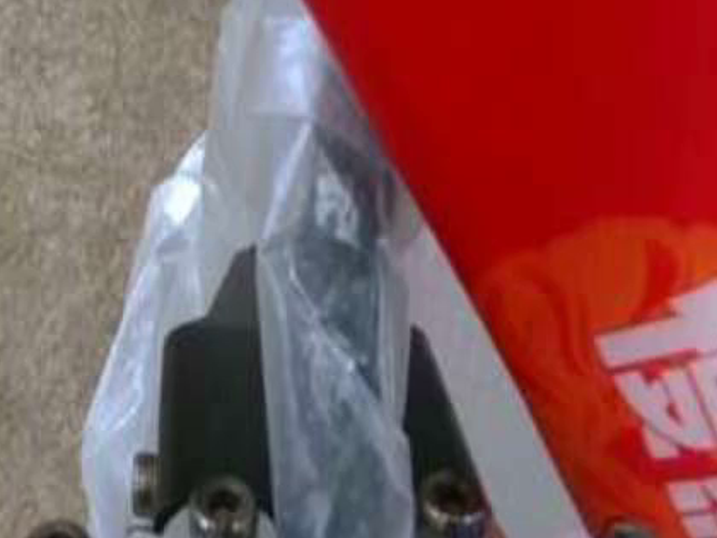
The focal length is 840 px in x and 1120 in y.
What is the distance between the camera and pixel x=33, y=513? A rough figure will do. Estimated at 30 cm.
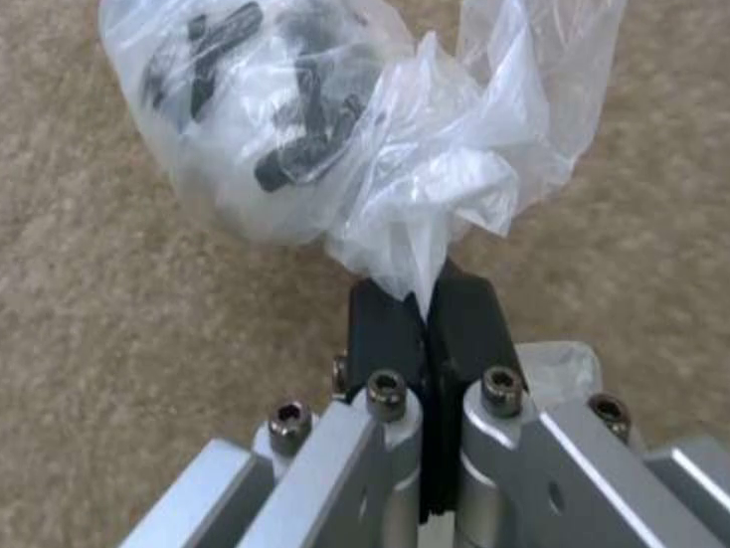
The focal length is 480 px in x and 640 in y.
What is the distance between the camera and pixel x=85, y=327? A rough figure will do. Estimated at 16 cm.
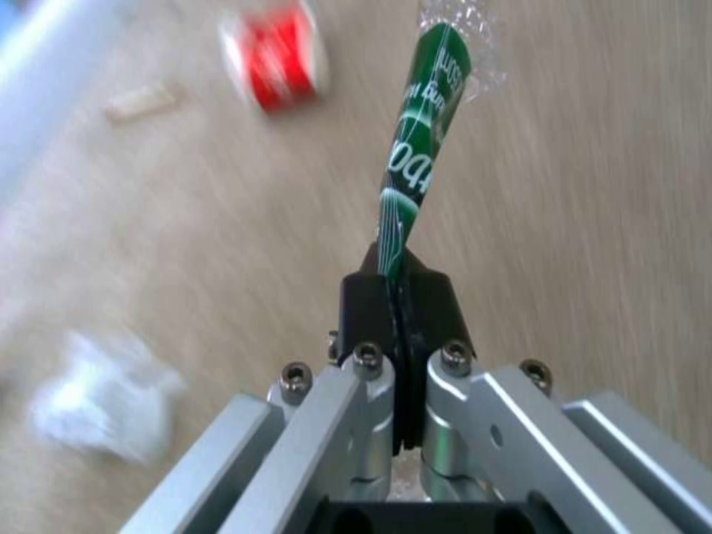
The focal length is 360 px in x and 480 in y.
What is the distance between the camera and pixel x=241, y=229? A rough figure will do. Estimated at 45 cm.
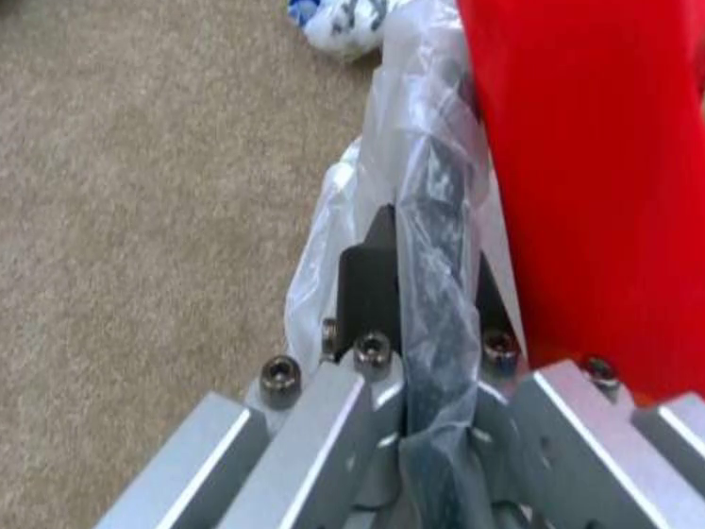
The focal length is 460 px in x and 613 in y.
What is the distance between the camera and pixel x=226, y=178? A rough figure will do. Estimated at 39 cm.
